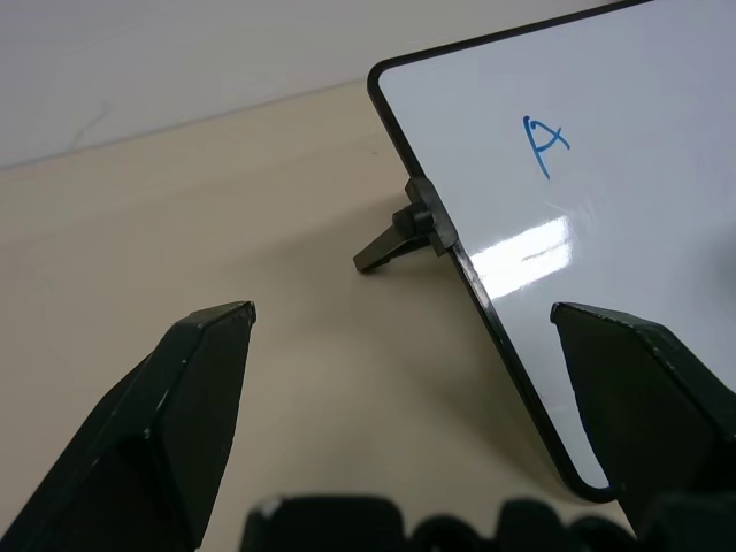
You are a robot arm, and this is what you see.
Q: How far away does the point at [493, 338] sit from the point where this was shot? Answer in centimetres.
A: 17.4 centimetres
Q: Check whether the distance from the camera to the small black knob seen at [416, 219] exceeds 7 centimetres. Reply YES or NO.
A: YES
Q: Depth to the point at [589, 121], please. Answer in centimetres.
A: 20.7 centimetres
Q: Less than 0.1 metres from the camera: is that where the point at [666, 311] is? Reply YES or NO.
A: NO
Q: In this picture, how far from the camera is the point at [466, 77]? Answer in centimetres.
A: 20.4 centimetres
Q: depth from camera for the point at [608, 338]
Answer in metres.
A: 0.082 metres
